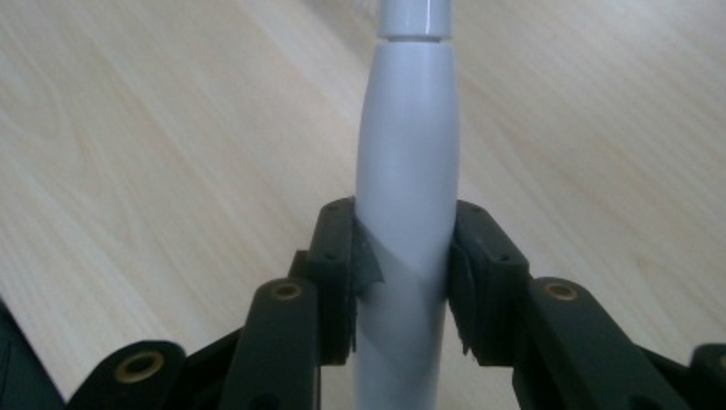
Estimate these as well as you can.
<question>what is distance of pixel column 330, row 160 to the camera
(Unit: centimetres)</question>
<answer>20.7 centimetres</answer>
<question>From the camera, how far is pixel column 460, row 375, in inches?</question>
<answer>7.2 inches</answer>
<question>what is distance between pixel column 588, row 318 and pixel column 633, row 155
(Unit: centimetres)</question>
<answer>19.0 centimetres</answer>
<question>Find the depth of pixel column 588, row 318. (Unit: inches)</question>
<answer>2.4 inches</answer>
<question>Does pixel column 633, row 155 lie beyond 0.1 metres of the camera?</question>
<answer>Yes</answer>
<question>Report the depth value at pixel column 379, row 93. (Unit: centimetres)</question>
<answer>8.3 centimetres</answer>
